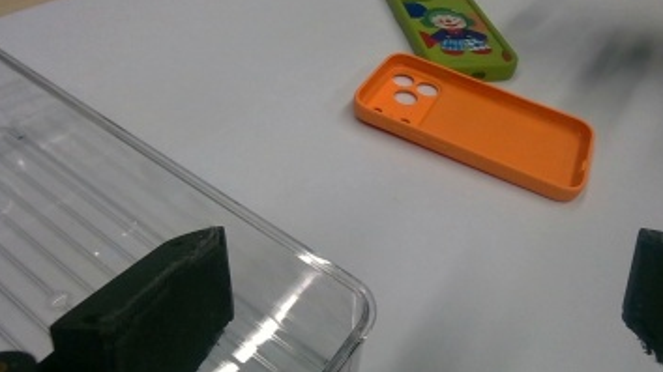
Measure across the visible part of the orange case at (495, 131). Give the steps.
True span ≈ 15.5 cm
Endpoints: (364, 81), (589, 168)
Span in the image = √((589 - 364)² + (168 - 81)²) = 241 px
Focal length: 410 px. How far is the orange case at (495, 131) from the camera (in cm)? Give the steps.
Depth = focal length · true span / span in the image = 410 · 15.5 / 241 = 26.4 cm
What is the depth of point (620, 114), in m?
0.300
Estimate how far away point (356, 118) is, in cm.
26.4
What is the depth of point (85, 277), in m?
0.177
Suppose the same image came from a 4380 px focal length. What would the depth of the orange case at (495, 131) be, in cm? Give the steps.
Depth = focal length · true span / span in the image = 4380 · 15.5 / 241 = 281.7 cm
